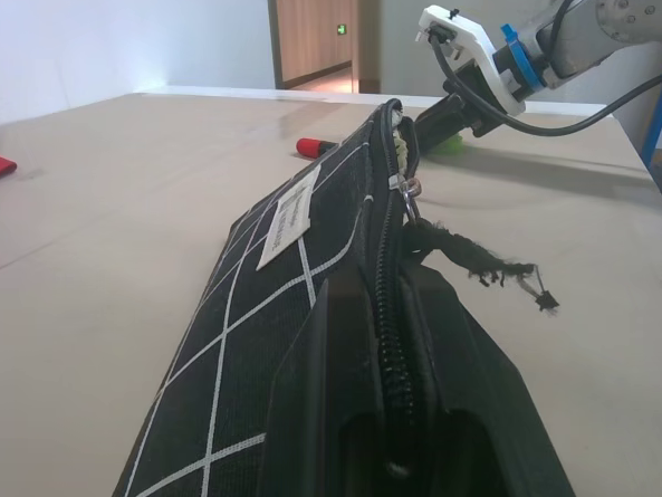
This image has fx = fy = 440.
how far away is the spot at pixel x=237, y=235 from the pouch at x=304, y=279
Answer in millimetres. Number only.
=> 123
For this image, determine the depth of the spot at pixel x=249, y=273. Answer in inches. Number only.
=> 6.5
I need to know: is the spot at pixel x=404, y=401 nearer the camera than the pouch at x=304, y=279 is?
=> Yes.
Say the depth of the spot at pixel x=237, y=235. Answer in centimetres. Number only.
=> 24.3
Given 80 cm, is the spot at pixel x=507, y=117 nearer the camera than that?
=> Yes.
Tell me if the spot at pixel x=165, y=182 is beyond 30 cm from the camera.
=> Yes.
